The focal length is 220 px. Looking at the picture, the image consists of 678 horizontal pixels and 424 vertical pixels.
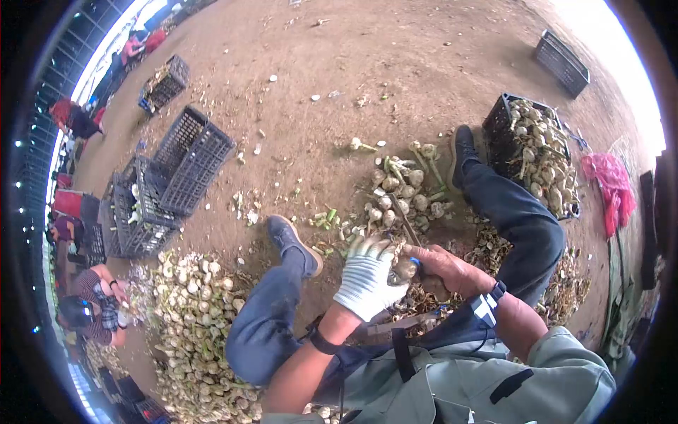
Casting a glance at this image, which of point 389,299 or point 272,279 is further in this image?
point 272,279

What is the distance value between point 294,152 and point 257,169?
0.596 feet

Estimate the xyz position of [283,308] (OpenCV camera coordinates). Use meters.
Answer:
(-0.132, 0.236, 0.440)

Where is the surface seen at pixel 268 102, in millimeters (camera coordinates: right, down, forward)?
(-372, -516, 969)

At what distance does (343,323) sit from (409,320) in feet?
1.480

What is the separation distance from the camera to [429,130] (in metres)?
0.792

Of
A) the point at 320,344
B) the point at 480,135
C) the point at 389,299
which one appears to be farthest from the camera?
the point at 480,135

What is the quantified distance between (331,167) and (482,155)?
2.110 feet

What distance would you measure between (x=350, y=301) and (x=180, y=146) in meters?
1.132

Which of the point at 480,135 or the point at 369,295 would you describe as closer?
the point at 369,295

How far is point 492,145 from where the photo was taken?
0.688m

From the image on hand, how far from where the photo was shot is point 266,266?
78.1 centimetres

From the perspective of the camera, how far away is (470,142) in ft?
2.275

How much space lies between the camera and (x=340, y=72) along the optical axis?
3.077 ft

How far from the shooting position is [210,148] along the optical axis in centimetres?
82.1

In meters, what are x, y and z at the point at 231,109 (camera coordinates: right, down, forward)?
(-0.614, -0.529, 1.013)

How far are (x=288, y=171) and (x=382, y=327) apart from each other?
0.691 meters

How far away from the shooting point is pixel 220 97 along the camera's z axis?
1058mm

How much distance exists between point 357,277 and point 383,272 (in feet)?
0.137

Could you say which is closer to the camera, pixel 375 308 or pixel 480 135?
pixel 375 308

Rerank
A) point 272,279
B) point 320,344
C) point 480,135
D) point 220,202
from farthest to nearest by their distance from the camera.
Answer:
point 220,202
point 480,135
point 272,279
point 320,344

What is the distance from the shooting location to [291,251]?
656mm

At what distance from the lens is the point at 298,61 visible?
3.283ft
